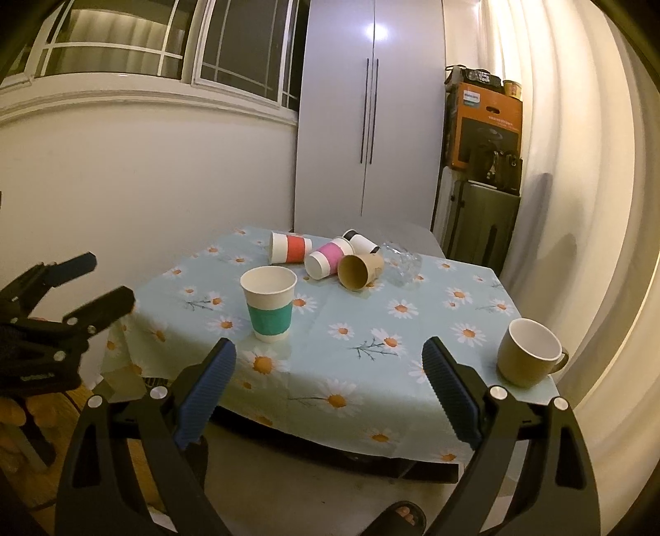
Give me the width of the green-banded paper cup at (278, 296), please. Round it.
About 0.06 meters.
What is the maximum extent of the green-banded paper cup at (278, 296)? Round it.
About 0.11 meters.
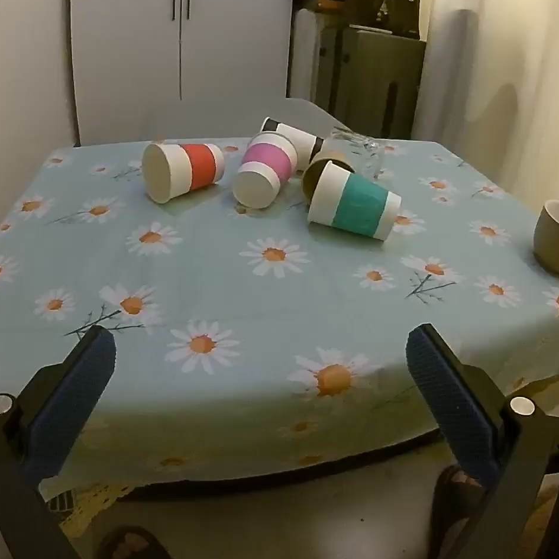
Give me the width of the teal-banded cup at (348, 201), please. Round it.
About 0.06 meters.
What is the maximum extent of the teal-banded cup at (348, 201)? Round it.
About 0.09 meters.
